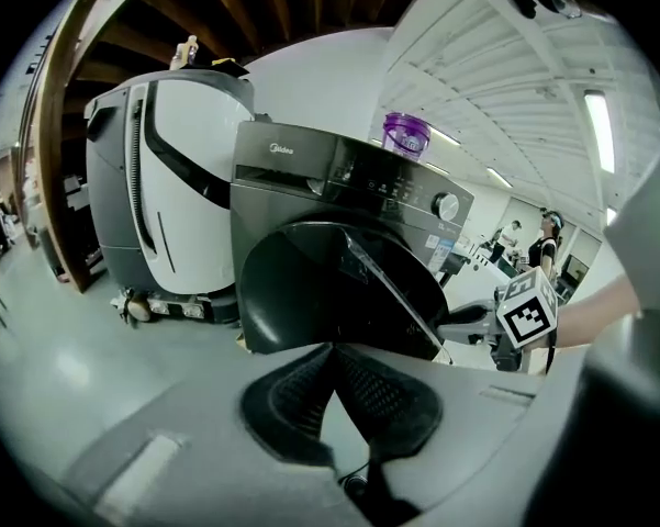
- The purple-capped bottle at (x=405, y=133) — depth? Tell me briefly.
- It's roughly 41.2 cm from the lens.
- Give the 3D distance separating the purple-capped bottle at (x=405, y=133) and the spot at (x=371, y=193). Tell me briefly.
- Roughly 31.5 cm.
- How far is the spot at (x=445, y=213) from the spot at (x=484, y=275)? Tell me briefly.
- Straight line: 268.2 cm.
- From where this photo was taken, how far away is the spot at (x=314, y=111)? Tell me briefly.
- It's about 124.5 cm away.
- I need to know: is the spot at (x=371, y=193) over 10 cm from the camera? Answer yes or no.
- yes
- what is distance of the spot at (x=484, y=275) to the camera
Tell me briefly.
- Approximately 198.7 cm.
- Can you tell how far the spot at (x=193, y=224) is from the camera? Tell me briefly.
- Maybe 46.5 cm.
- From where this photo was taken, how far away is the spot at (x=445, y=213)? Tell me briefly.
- Close to 33.7 cm.
